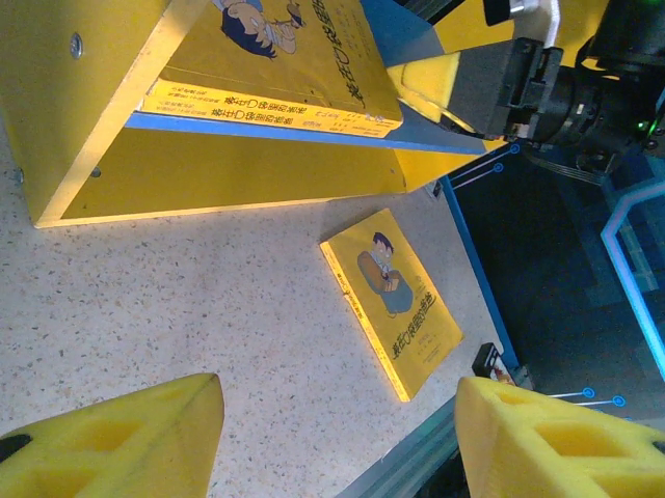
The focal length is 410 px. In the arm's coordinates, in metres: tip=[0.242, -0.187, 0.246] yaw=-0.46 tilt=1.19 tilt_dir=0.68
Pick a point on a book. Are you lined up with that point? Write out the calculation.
Book: pixel (411, 331)
Where the gripper would land if lowered straight down: (56, 445)
Gap right in the image ≈ 0.345 m
Gap up in the image ≈ 0.151 m
Image right, in the arm's axes = (cos(yaw), sin(yaw)) = (cos(-0.46), sin(-0.46)) = (0.896, -0.444)
Image up, in the arm's axes = (-sin(yaw), cos(yaw)) = (0.444, 0.896)
Move = gap right · image right + gap up · image up = 0.345 · (0.896, -0.444) + 0.151 · (0.444, 0.896) = (0.376, -0.018) m
Goal = tip + move = (0.242, -0.187) + (0.376, -0.018) = (0.618, -0.205) m
Distance to move = √(0.376² + (-0.018)²) = 0.376 m
Lined up (within 0.02 m)? 0.376 ≥ 0.02, so no
